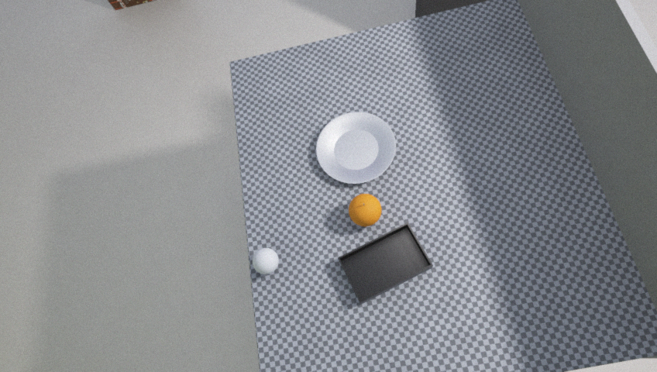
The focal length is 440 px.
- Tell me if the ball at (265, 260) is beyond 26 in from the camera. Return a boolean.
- True
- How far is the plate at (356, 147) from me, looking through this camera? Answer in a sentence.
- Seen from the camera, the plate at (356, 147) lies at a depth of 41.4 in.
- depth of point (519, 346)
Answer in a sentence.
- The camera is separated from point (519, 346) by 33.4 in.
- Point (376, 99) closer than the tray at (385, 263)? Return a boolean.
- False
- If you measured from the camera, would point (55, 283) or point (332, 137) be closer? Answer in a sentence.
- Weighing point (55, 283) against point (332, 137) for camera distance, the nearer is point (332, 137).
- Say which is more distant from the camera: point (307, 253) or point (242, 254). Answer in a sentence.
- Between point (307, 253) and point (242, 254), the object deeper in the scene is point (242, 254).
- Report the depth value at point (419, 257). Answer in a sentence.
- In camera coordinates, point (419, 257) has a depth of 36.8 in.
